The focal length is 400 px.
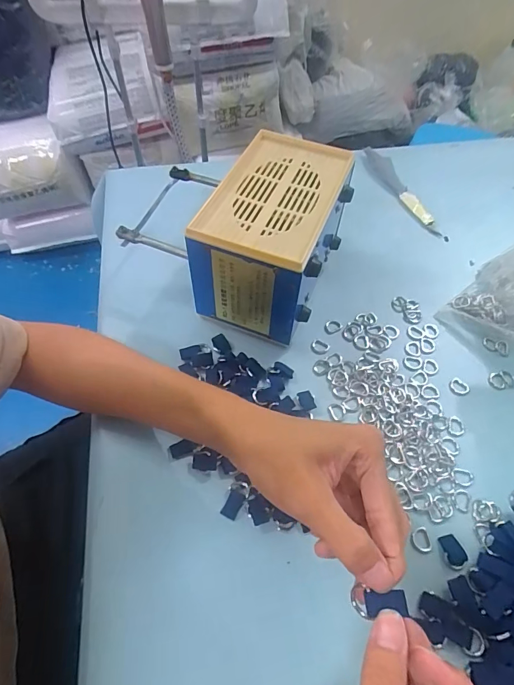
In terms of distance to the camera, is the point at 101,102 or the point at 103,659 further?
the point at 101,102

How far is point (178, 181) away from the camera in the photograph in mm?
482

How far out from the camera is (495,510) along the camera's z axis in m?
0.339

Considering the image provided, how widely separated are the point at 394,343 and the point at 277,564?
0.249 metres

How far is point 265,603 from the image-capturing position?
11.97 inches

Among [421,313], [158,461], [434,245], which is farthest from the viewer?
[434,245]

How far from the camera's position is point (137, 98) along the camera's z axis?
1193 millimetres

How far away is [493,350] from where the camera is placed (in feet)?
1.425

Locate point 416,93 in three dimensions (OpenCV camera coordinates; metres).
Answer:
(0.637, -0.993, 1.579)

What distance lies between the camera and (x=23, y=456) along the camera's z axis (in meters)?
0.550

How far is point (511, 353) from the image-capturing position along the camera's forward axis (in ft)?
1.399

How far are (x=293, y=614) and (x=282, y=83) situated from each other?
4.364 ft

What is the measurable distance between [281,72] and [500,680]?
4.510 ft

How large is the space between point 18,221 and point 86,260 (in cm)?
25.4

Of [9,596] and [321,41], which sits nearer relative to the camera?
[9,596]

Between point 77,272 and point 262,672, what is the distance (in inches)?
59.80

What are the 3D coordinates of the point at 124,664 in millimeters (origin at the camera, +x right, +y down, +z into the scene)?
(-94, 228, 280)

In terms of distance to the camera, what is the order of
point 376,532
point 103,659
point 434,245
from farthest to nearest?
1. point 434,245
2. point 103,659
3. point 376,532

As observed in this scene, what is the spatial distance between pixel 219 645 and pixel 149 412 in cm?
17.8

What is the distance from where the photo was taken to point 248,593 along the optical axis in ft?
1.009

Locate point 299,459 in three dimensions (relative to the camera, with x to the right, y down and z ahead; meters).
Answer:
(0.026, 0.071, 0.240)

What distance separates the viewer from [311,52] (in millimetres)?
1321
